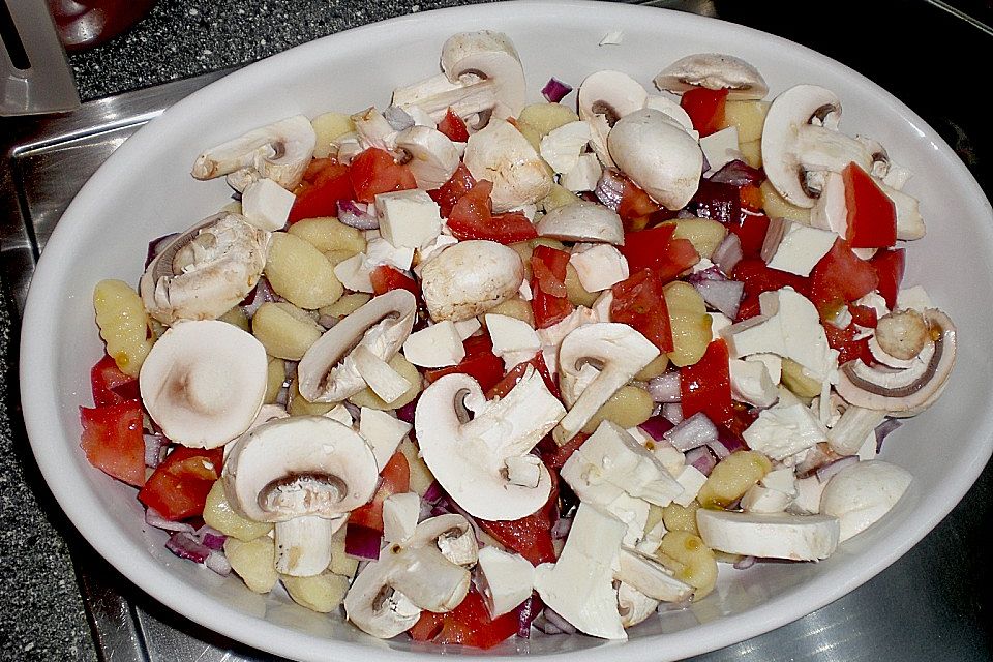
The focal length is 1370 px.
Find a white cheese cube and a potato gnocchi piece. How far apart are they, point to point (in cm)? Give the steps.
White cheese cube: at (795, 246), depth ≈ 44.6 cm
Potato gnocchi piece: at (122, 324), depth ≈ 42.6 cm
Offset in the image plane ≈ 21.5 cm
Depth offset = 44.6 − 42.6 = 2.0 cm
Total distance = √(offset in the image plane² + depth offset²) = √(21.5² + 2.0²) = 21.6 cm
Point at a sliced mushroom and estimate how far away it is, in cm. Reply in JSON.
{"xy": [300, 484], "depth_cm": 41.3}
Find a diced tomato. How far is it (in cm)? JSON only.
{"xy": [529, 530], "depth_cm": 42.7}
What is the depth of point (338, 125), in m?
0.451
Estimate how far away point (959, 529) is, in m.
0.503
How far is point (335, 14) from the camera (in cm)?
51.9
